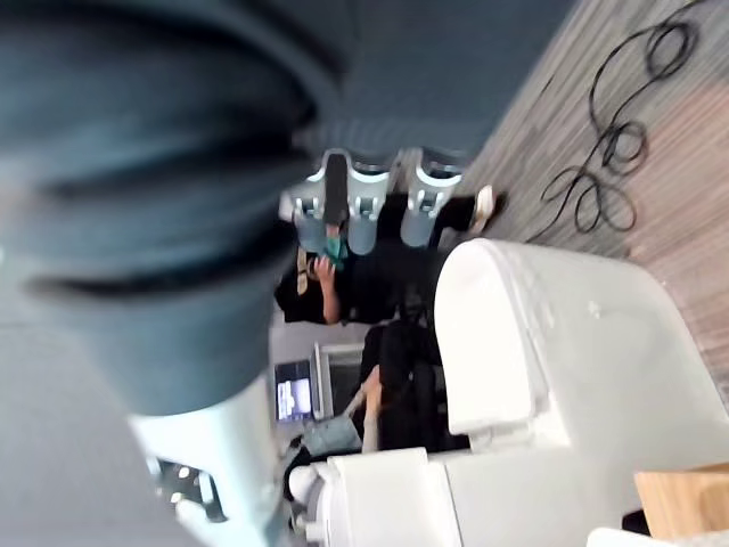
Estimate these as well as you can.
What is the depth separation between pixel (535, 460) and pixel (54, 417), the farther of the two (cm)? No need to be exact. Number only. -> 83
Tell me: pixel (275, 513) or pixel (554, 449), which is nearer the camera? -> pixel (275, 513)
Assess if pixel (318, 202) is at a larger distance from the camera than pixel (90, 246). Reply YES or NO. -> YES
